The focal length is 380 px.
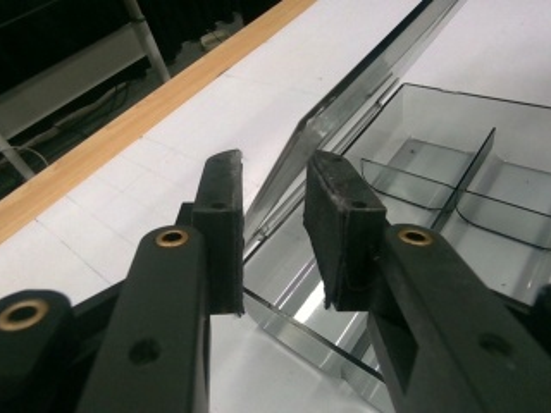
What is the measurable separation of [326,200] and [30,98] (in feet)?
5.488

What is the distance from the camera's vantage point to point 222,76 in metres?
0.416

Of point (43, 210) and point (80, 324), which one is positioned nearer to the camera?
point (80, 324)

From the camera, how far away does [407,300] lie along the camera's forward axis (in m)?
0.066

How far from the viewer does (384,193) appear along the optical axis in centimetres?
25.0

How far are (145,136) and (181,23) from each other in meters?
1.794

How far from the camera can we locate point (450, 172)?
25.5 cm

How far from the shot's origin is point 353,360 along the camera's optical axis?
5.67 inches

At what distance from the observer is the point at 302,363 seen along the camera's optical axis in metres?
0.188

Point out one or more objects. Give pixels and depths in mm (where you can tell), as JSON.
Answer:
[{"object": "open box", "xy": [482, 188], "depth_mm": 242}, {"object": "lid", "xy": [372, 78]}]

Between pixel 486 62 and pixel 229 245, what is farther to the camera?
pixel 486 62

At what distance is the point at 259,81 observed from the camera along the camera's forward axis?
392 millimetres

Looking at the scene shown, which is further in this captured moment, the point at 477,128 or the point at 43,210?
the point at 43,210

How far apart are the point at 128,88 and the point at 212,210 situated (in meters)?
2.140

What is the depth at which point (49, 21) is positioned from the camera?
1361 millimetres

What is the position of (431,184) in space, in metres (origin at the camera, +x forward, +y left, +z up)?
(0.221, -0.090, 0.013)

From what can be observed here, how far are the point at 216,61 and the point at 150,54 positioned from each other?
1.376m

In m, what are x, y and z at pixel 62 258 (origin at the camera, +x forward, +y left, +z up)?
(0.269, 0.159, -0.039)
